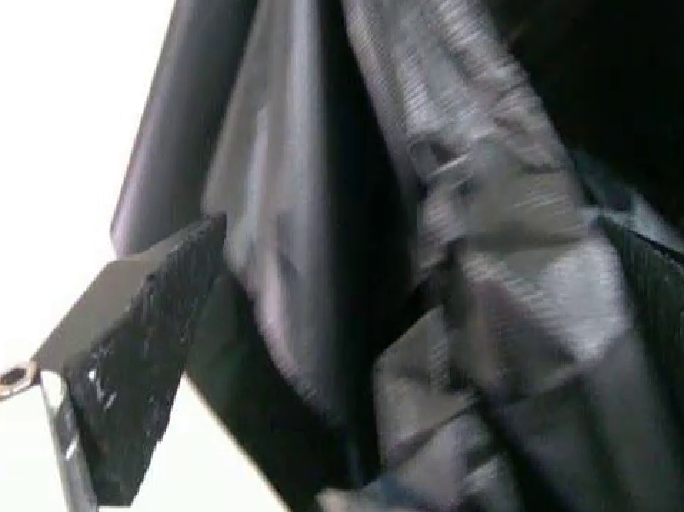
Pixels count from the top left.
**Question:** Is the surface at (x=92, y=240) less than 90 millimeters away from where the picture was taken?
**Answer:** No.

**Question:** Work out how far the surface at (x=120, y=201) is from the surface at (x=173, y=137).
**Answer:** 27 millimeters.

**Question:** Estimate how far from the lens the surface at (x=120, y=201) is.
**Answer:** 168 millimeters.

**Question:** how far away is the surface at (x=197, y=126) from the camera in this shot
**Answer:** 162 millimeters.

